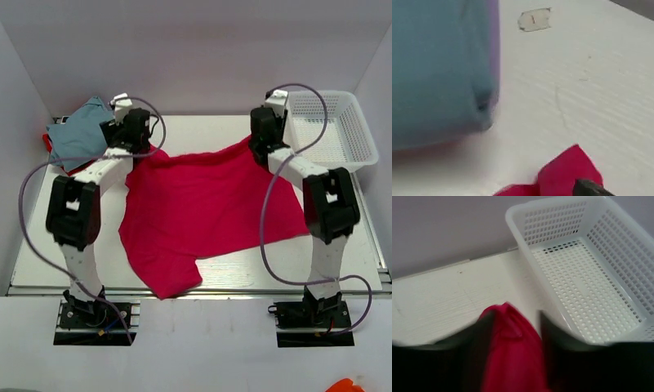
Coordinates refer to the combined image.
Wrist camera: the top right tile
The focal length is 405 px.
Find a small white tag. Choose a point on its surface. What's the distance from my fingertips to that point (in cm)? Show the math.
Where the fingertips would meet: pixel (458, 187), depth: about 14.9 cm
Small white tag: pixel (534, 18), depth: about 34.9 cm
Ahead = object depth - fingertip depth = 34.9 - 14.9 = 20.0 cm
Right of the fingertips: about 5.9 cm
Down from the fingertips: about -12.5 cm
Straight-line distance = sqrt(ahead^2 + right^2 + down^2) = sqrt(20.0^2 + 5.9^2 + (-12.5)^2) = 24.3 cm
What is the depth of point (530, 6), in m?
0.354
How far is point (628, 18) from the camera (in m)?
0.348
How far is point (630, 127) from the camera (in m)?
0.316
